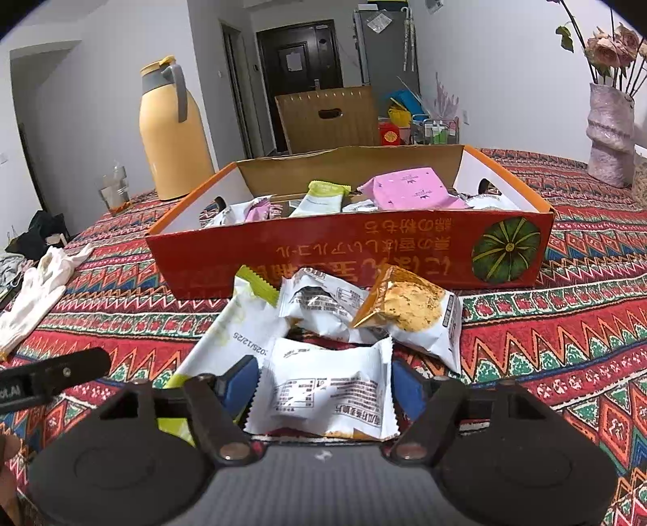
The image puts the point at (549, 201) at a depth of 34.2 centimeters.
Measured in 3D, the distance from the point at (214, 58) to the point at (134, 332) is 325.4 centimeters.
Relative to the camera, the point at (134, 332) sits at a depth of 22.7 centimeters.
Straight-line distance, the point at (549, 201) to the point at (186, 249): 47.2 centimeters.
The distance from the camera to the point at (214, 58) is 221.4 centimeters.
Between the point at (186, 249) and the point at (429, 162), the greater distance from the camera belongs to the point at (429, 162).
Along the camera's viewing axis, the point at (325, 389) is 11.8 centimeters out.
